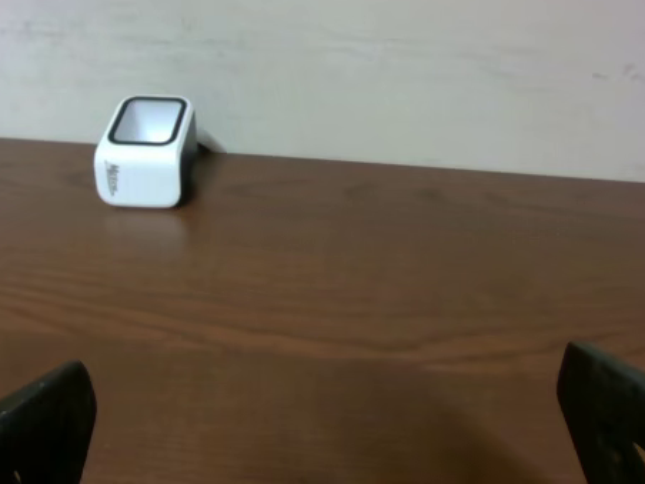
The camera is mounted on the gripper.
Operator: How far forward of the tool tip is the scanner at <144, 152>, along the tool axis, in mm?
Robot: 366 millimetres forward.
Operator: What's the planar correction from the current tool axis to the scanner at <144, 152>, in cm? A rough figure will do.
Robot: Go 17 centimetres left and 5 centimetres down.
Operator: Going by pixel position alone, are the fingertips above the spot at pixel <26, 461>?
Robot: Yes.
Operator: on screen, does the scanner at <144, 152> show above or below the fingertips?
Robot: The scanner at <144, 152> appears above the fingertips in the picture.
